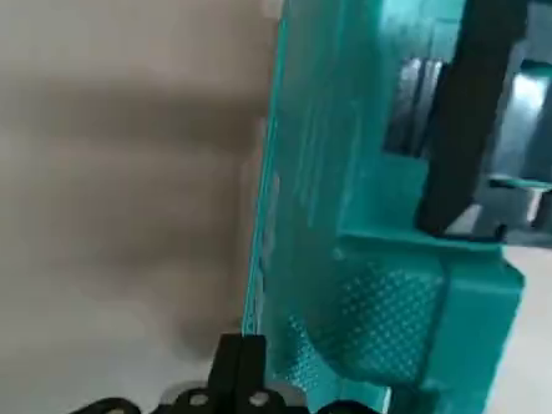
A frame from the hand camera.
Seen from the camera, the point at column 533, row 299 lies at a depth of 0.69 m.
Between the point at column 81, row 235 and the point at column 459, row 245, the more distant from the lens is the point at column 81, row 235.
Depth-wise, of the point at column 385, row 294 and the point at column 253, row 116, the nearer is the point at column 385, row 294.
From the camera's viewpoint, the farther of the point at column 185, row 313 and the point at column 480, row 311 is the point at column 185, row 313.
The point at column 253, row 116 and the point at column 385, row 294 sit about 0.25 m from each other.
